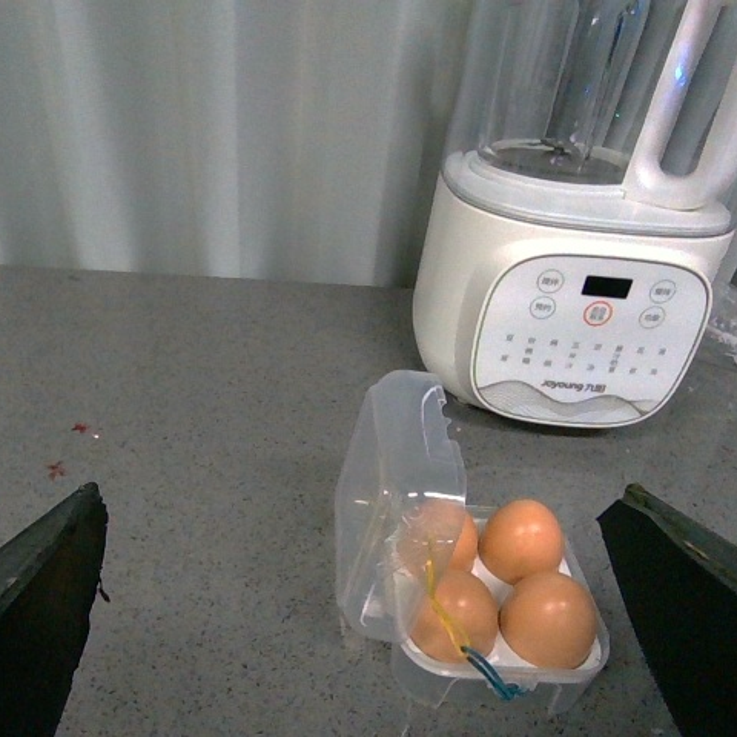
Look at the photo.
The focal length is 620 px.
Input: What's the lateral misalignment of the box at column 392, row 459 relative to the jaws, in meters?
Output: Right by 0.028 meters.
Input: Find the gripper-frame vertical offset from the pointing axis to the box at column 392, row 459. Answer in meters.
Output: Down by 0.080 meters.
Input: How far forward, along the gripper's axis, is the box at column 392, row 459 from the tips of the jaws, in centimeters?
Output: Around 11.7 centimeters.
